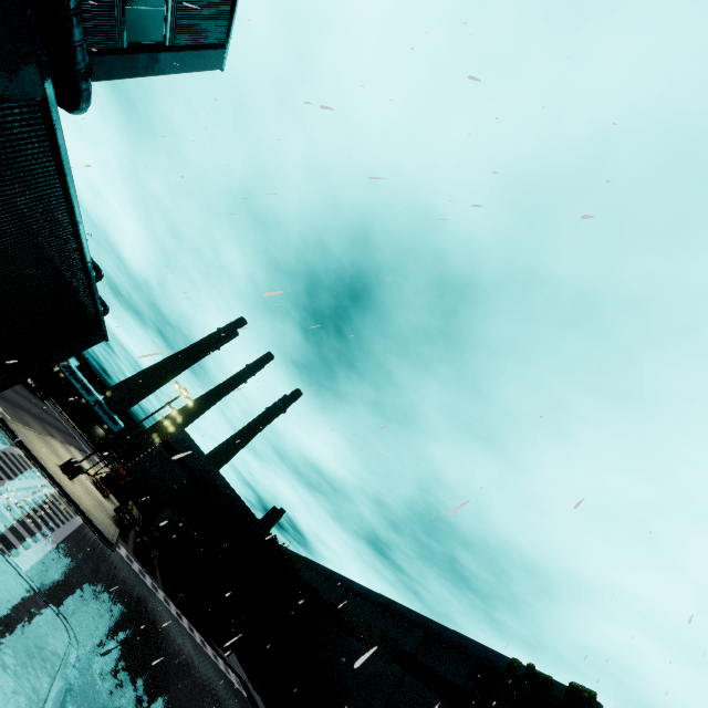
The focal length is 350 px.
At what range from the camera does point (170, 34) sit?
12680 millimetres

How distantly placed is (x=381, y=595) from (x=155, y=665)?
66.0 ft

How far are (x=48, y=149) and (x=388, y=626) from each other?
32872 mm

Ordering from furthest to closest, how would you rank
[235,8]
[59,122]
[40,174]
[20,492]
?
[20,492] → [235,8] → [40,174] → [59,122]

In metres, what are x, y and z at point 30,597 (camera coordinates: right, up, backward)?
(-8.27, -6.23, -9.05)

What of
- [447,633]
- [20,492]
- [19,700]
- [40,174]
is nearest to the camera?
[40,174]

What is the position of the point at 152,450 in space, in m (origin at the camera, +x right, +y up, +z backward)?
(-26.95, -12.92, -47.25)

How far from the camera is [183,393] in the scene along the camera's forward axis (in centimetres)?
3122

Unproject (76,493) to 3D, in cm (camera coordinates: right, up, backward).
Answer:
(-1930, -975, -2466)

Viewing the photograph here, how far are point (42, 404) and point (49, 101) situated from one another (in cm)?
7197

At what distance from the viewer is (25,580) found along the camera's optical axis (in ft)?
31.1

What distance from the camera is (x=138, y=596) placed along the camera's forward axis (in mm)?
20047

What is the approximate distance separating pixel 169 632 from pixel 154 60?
27.8m

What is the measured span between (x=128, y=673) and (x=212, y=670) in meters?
14.6

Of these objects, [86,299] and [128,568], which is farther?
[128,568]

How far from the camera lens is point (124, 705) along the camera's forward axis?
989 centimetres

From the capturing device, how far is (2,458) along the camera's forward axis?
669 inches

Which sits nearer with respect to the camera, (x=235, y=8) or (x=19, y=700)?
(x=19, y=700)

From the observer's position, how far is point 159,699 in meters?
12.2

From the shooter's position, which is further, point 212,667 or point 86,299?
point 212,667

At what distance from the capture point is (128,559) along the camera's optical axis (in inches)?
1002

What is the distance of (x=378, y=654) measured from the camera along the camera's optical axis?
83.5 feet

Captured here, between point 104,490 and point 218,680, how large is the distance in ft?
74.4
